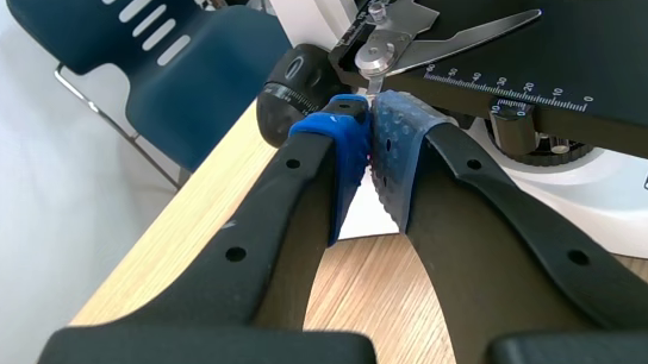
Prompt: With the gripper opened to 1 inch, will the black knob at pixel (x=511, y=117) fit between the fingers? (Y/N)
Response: Y.

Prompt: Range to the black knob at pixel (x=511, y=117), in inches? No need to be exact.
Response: 6

